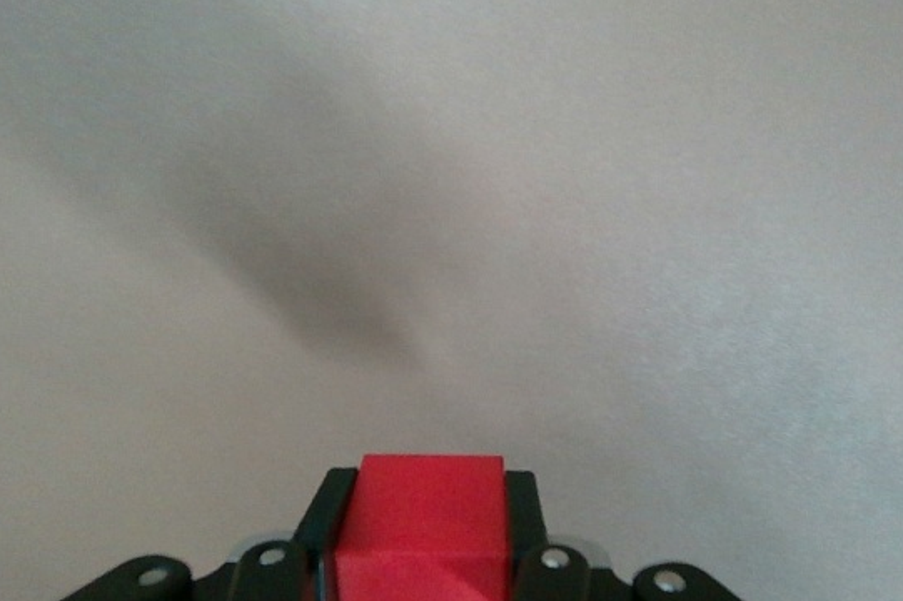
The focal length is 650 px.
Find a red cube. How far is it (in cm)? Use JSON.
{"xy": [423, 551], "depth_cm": 12.2}
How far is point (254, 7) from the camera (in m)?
0.215
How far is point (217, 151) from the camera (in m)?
0.228
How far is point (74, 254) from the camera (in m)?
0.244
